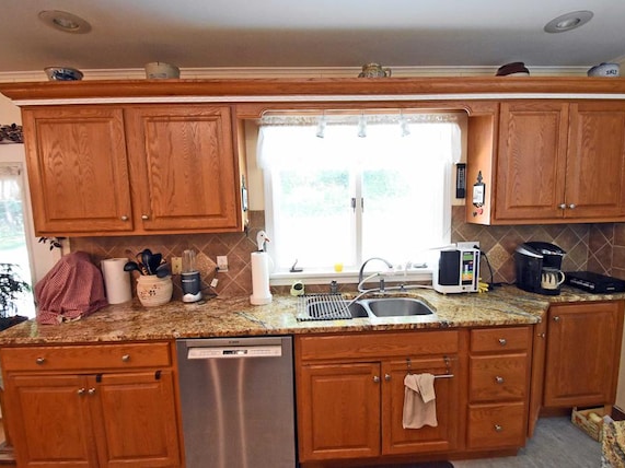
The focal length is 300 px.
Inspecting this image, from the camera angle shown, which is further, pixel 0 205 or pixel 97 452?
pixel 0 205

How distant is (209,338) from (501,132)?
6.93ft

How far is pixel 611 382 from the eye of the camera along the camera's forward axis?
198 centimetres

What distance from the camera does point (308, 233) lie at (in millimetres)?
2306

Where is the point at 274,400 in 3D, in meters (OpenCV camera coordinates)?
(-0.21, 0.91, 1.65)

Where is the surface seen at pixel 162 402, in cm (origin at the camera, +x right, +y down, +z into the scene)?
(-81, 92, 168)

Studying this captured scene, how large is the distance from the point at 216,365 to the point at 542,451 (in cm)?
207

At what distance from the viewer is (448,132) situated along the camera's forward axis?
2.09m

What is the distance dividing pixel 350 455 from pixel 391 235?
4.72ft

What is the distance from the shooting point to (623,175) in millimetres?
1881

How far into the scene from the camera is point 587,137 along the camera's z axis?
6.09 feet

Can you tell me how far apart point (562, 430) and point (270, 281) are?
2246 mm

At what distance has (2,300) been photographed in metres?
2.14

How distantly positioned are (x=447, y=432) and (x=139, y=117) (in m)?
2.56

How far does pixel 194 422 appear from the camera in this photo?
1661 millimetres

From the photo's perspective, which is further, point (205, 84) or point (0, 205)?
point (0, 205)

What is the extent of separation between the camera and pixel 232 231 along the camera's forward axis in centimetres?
191

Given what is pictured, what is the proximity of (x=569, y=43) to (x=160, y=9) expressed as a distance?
233cm

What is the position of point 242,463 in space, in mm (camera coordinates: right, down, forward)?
(-385, 1269, 1689)

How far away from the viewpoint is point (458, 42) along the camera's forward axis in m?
1.77

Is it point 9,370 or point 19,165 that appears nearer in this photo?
point 9,370
